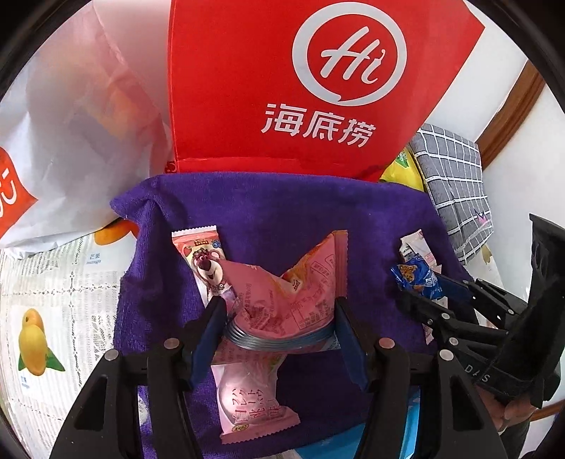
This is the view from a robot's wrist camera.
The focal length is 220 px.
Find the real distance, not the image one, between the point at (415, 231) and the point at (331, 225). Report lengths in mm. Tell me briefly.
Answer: My estimate is 123 millimetres.
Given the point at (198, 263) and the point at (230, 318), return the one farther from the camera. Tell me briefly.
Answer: The point at (198, 263).
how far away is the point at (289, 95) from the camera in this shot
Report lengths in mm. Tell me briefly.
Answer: I'd say 120 millimetres.
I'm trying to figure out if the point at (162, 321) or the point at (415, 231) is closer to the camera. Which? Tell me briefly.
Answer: The point at (162, 321) is closer.
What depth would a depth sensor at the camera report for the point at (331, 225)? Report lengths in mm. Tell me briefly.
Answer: The depth is 212 millimetres.
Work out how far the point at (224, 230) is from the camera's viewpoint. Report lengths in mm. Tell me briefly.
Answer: Around 179 millimetres.
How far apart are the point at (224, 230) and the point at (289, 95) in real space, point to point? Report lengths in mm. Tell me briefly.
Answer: It's about 118 millimetres.
